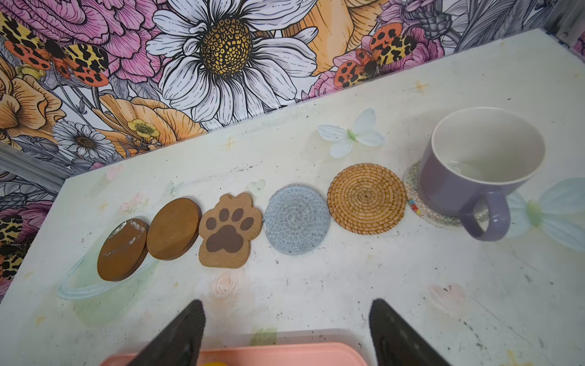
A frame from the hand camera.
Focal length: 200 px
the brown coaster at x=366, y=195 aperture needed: 0.106 metres
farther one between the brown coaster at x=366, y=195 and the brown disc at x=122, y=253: the brown disc
